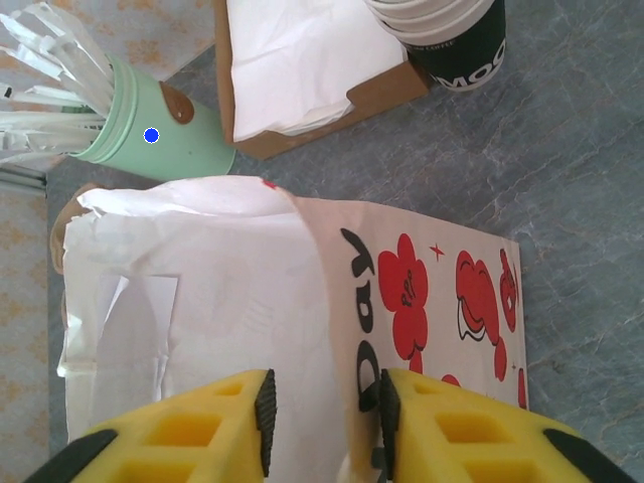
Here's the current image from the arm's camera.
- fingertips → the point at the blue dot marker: 38 centimetres.
